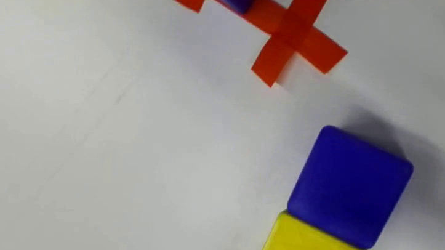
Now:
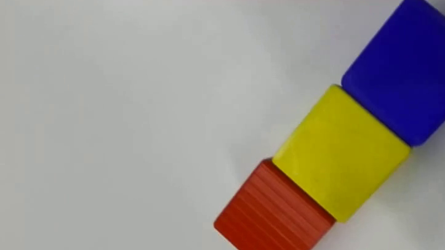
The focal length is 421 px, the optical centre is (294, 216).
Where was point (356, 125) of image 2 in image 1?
[311, 243]
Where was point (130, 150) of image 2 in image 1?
out of view
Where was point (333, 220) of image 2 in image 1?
out of view
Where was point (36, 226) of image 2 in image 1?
out of view
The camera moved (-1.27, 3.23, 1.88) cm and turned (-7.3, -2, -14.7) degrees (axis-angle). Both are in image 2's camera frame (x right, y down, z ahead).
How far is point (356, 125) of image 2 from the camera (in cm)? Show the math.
In image 1: (311, 243)
Lens distortion: small
With the camera's turn undone = (311, 243) rotated by (7.3, 2, 14.7) degrees = (325, 195)
Parallax in y = 195 − 125 = 70 px
Pixels from centre = 195 − 216 = -21 px
Depth = (focal length × move down − pixels from centre × move ahead) / parallax = (421 × 3.23 − (-21) × 1.88) / 70 = (1359.83 − (-39.48)) / 70 = 1399.31 / 70 = 20.0 cm
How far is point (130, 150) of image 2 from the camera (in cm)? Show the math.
In image 1: out of view, so can't triangulate
Estimated depth ≈ 29.5 cm
